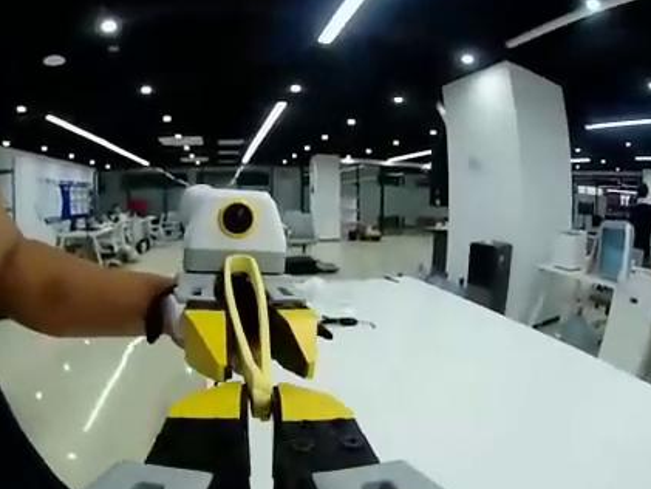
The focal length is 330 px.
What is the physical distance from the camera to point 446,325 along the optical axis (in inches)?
47.38

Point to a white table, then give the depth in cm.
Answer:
(518,404), 64.6 cm

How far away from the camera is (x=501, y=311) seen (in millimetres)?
2550

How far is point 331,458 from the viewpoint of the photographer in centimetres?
6.6

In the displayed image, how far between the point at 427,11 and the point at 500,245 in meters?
2.046

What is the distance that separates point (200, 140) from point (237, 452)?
5792 millimetres

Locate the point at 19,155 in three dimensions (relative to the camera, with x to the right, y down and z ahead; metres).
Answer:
(-4.995, -1.530, 3.485)

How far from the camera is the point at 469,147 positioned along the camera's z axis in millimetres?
3007

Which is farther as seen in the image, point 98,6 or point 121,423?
point 98,6

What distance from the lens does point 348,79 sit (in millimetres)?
3732

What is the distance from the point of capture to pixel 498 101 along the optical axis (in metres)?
2.540

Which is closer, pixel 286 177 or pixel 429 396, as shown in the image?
pixel 429 396

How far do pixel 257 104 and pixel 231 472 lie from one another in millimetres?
5037

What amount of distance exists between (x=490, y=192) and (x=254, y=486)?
2.989 metres

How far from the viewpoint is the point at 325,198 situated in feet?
18.627

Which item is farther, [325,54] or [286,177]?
[286,177]

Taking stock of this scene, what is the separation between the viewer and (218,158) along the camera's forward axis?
5388 millimetres

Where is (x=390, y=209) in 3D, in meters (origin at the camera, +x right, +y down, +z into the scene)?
(1.210, -0.632, 5.945)
